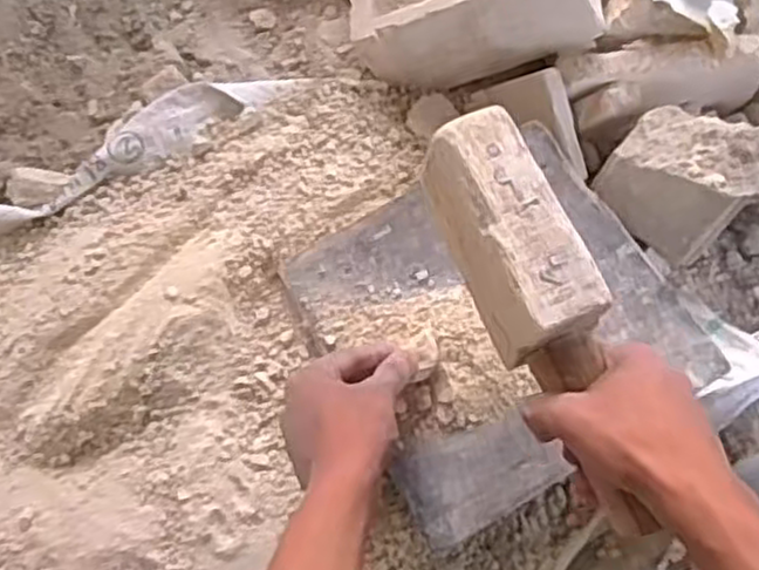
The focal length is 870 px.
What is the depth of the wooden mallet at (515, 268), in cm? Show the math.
Edge pixels: (452, 120), (586, 388)
Physical span: about 17.5 cm
Span in the image = sqrt((586 - 452)^2 + (388 - 120)^2) = 300 px
Distance = focal length * physical span / span in the image = 870 * 17.5 / 300 = 50.8 cm
